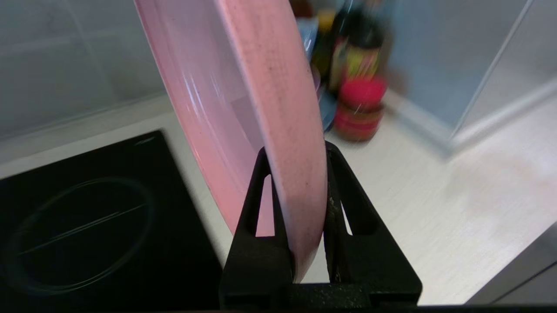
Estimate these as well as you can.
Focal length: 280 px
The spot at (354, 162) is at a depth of 50.8cm.
